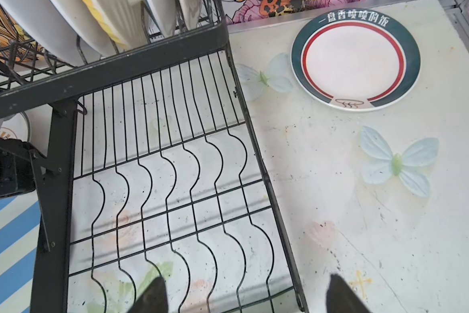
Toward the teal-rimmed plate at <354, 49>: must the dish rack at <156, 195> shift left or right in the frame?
right
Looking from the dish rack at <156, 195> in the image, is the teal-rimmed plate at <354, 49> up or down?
up
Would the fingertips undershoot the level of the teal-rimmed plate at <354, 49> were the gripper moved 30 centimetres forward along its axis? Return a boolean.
true
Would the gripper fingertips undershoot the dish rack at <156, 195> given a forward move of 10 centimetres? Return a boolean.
true
